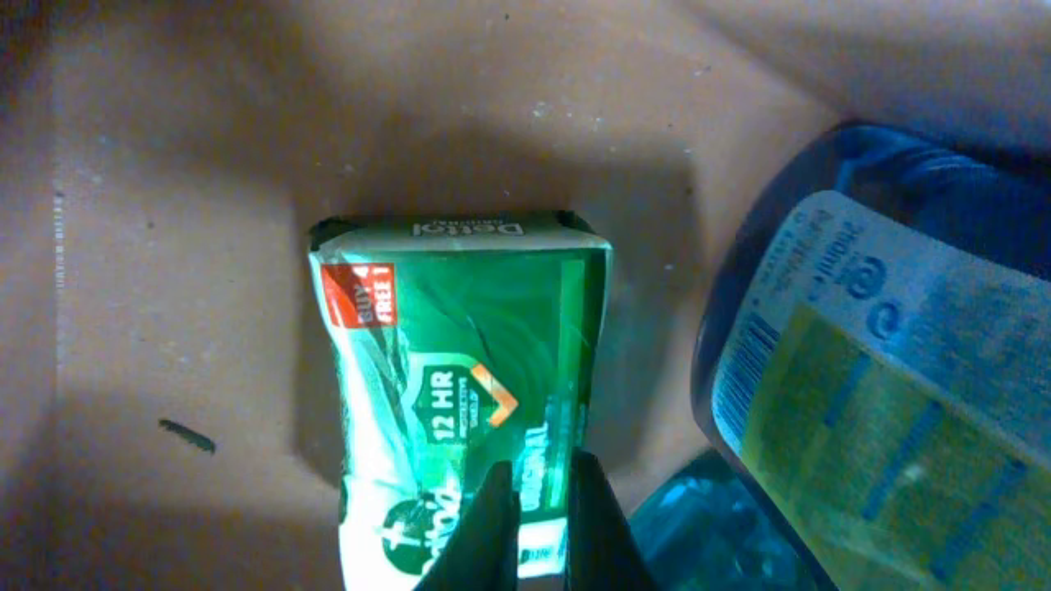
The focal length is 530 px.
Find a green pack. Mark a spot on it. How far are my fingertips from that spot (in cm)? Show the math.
Where the fingertips would meet: pixel (519, 489), depth: about 9.5 cm
Green pack: pixel (462, 301), depth: about 9.4 cm
Ahead = object depth - fingertip depth = 9.4 - 9.5 = -0.1 cm
Right of the fingertips: about -1.0 cm
Down from the fingertips: about -3.4 cm
Straight-line distance = sqrt(ahead^2 + right^2 + down^2) = sqrt((-0.1)^2 + (-1.0)^2 + (-3.4)^2) = 3.5 cm
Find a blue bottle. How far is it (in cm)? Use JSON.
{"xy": [874, 352], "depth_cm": 8.1}
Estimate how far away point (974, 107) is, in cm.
12.1
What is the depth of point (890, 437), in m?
0.075
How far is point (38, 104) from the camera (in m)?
0.100
